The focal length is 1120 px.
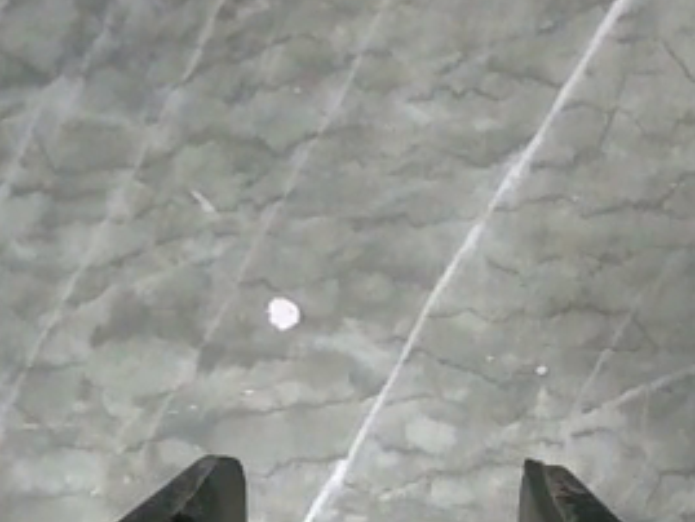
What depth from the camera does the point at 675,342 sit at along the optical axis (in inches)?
7.82

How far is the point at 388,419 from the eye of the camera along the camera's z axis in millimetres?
221

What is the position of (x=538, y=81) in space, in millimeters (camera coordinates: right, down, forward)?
(36, -34, 213)

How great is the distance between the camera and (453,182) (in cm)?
21.8

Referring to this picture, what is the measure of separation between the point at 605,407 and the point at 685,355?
1.7cm

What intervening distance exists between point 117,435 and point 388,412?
0.064m

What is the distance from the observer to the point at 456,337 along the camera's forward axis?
0.708ft

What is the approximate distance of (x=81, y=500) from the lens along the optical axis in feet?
0.817

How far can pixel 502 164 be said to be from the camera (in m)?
0.214

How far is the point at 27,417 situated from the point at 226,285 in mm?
59

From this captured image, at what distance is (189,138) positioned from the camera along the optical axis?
0.243 m

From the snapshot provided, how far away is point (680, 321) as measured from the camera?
19.9 cm

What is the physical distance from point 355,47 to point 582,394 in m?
0.083

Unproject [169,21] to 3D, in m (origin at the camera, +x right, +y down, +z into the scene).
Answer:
(-0.037, -0.051, 0.247)

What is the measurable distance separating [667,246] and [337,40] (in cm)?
7.9

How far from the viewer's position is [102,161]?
25.2 cm

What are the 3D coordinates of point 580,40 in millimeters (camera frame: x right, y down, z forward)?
(44, -41, 210)
